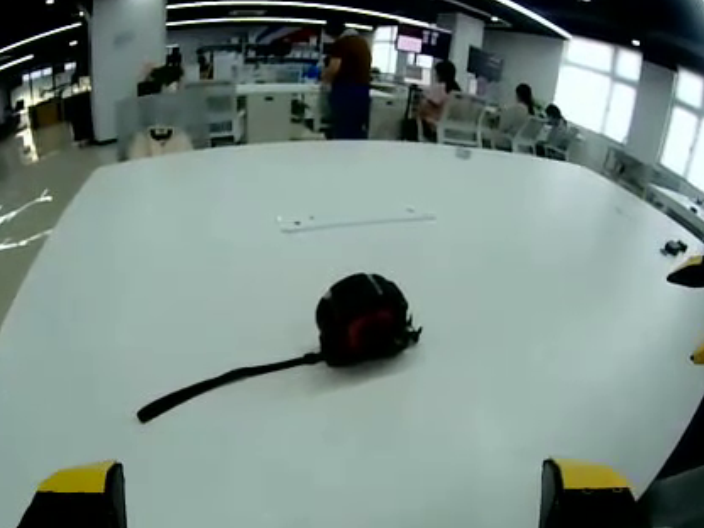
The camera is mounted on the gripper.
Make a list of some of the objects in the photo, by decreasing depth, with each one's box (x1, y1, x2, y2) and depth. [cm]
- white office chair: [535, 122, 574, 161]; 341.4 cm
- white office chair: [509, 117, 547, 156]; 338.3 cm
- computer monitor: [467, 46, 503, 83]; 336.3 cm
- white office chair: [482, 105, 531, 151]; 317.7 cm
- computer monitor: [396, 24, 452, 59]; 306.1 cm
- white office chair: [437, 93, 487, 147]; 286.0 cm
- black tape measure: [137, 272, 421, 423]; 31.5 cm

